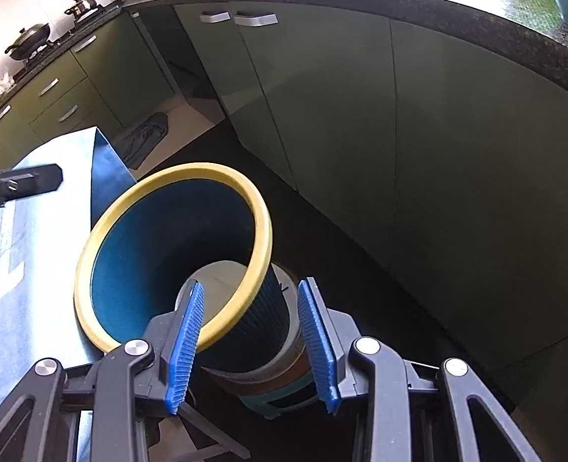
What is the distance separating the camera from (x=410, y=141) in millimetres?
400

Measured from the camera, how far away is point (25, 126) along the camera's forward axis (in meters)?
1.251

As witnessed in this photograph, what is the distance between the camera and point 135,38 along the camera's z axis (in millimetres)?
1369

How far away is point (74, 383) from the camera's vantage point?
6.3 cm

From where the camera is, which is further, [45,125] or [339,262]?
[45,125]

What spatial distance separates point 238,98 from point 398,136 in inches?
24.61

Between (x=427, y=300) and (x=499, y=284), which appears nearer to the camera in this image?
(x=499, y=284)

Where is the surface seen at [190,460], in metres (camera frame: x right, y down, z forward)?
(-0.238, 0.656, 0.658)

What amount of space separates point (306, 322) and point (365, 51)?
372 mm

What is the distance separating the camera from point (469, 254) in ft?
1.426

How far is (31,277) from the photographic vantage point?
0.811 feet

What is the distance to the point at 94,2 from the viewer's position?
1.223 metres

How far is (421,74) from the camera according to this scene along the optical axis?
296 mm

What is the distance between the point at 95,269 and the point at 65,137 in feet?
0.997

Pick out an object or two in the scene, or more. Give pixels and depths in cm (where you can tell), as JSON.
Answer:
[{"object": "light blue cloth", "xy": [16, 264], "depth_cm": 26.8}, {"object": "dark speckled counter", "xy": [522, 11]}, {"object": "bin run green kitchen cabinets", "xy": [349, 110], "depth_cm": 47.9}]

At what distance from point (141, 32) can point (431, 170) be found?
170.9 cm

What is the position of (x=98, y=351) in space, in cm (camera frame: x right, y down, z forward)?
(-18.0, 12.4, 24.7)

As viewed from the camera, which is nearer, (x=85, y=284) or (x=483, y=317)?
(x=85, y=284)
